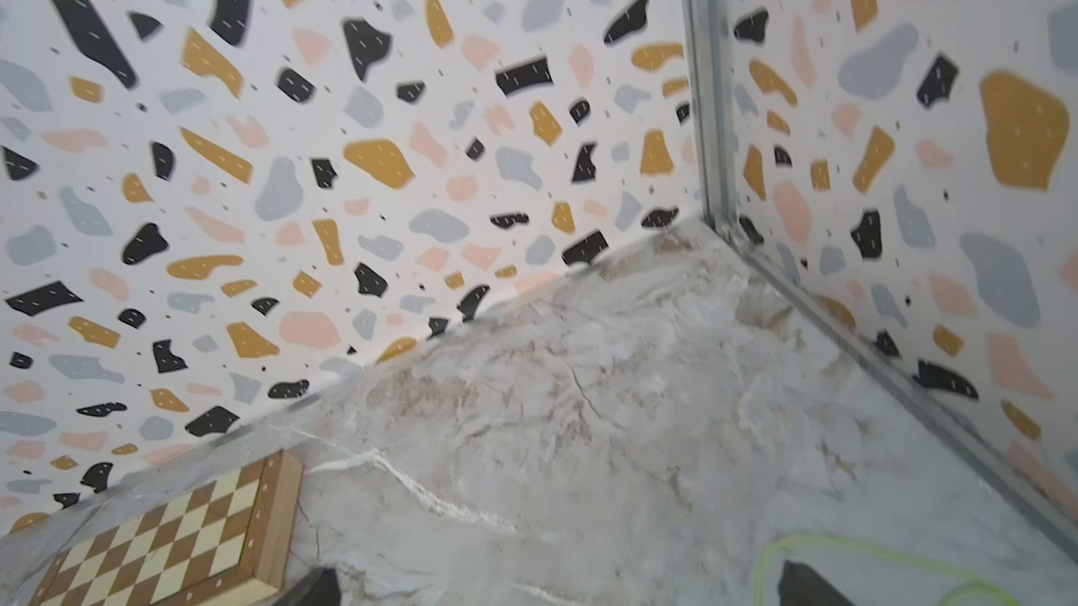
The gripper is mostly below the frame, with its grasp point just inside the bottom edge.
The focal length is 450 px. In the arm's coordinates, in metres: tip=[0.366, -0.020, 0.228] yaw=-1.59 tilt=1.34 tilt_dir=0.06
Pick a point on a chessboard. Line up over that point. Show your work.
Chessboard: pixel (189, 563)
Spot straight below the gripper: below the picture
Error right in the picture ≈ -0.385 m
Error up in the picture ≈ 0.128 m
Picture right, in the arm's axes = (cos(yaw), sin(yaw)) = (cos(-1.59), sin(-1.59)) = (-0.019, -1.000)
Picture up, in the arm's axes = (-sin(yaw), cos(yaw)) = (1.000, -0.019)
Move = error right × picture right + error up × picture up = -0.385 × (-0.019, -1.000) + 0.128 × (1.000, -0.019) = (0.135, 0.383) m
New position = tip + move = (0.366, -0.020) + (0.135, 0.383) = (0.501, 0.363) m
Distance to move = √(0.135² + 0.383²) = 0.406 m
Lined up to begin with (within 0.02 m)? 0.406 ≥ 0.02, so no
